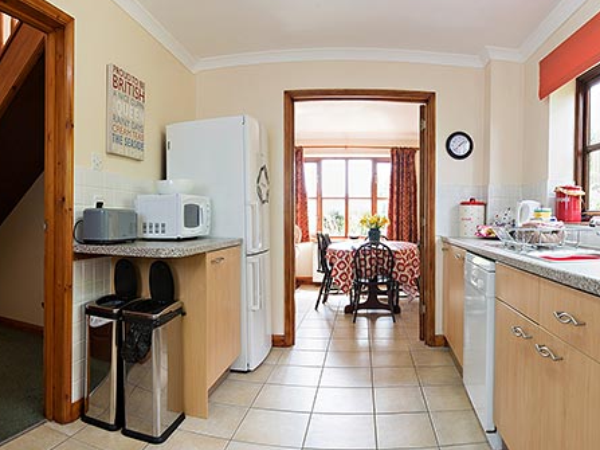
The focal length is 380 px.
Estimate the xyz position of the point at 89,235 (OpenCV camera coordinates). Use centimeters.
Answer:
(-107, 6, 209)

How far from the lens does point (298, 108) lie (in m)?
5.13

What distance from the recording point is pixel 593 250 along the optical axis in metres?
1.88

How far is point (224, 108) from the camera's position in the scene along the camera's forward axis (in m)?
3.37

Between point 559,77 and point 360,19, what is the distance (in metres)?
1.37

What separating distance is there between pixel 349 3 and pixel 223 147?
4.02 ft

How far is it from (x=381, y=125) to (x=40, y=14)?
472 cm

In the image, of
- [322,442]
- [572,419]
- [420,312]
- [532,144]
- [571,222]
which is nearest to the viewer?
[572,419]

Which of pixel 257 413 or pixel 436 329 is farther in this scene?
pixel 436 329

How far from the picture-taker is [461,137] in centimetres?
312

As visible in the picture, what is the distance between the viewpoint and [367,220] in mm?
4821

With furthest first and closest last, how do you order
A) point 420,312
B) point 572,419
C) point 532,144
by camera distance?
point 420,312
point 532,144
point 572,419

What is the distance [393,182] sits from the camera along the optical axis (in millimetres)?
6416

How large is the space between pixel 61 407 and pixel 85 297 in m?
0.56

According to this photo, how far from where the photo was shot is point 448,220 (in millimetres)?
3129

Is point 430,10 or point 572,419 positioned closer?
point 572,419

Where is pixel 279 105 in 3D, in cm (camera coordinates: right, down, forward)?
(-15, -98, 325)

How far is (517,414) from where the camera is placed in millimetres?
1394

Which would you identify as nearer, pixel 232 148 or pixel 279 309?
pixel 232 148

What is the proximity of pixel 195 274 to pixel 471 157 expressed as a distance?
2385 millimetres

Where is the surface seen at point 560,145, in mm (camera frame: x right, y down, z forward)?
(1823, -554, 2538)

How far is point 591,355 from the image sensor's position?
93cm

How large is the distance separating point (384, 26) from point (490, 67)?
3.16 ft
